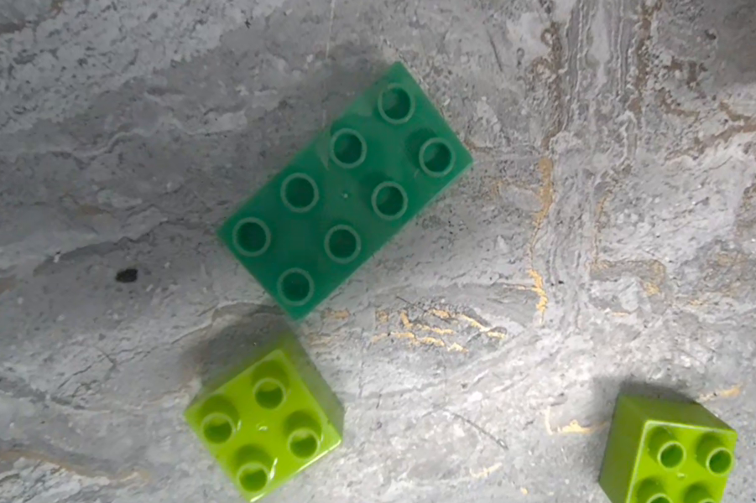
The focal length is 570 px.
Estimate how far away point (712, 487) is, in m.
0.172
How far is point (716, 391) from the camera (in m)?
0.189
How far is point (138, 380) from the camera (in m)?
0.164
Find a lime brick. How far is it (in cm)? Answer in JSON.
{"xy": [673, 448], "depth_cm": 16.9}
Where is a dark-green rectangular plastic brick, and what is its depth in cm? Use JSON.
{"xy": [388, 154], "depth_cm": 14.3}
